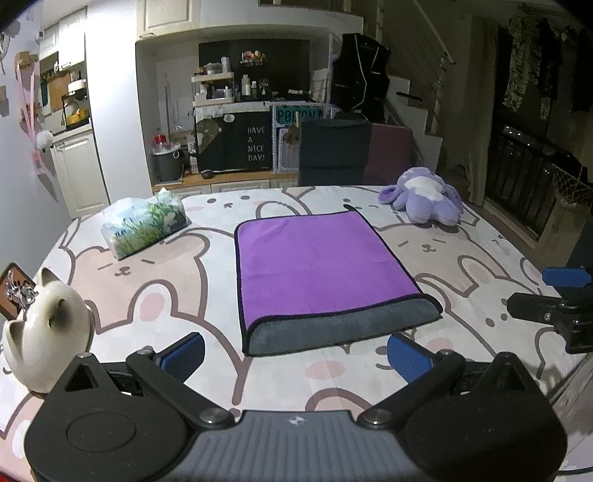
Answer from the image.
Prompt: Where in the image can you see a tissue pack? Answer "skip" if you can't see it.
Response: (145, 226)

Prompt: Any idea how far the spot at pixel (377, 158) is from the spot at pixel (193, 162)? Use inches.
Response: 58.2

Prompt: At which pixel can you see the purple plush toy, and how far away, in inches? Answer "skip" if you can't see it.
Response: (426, 200), 23.0 in

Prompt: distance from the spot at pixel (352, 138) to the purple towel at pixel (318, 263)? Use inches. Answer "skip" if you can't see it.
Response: 40.7

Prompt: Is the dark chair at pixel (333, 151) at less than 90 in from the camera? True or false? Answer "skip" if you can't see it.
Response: true

